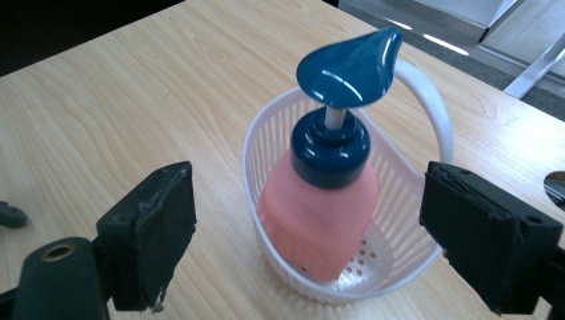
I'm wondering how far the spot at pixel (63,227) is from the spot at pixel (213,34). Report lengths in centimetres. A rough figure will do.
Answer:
30 cm.
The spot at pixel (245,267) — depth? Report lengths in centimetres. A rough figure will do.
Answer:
23 cm.
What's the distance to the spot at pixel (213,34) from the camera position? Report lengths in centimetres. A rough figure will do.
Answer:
41 cm.
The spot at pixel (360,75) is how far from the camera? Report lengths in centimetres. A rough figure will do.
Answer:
10 cm.
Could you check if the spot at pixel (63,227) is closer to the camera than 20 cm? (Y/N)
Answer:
N.
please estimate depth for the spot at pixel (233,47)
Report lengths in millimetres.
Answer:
395 mm.
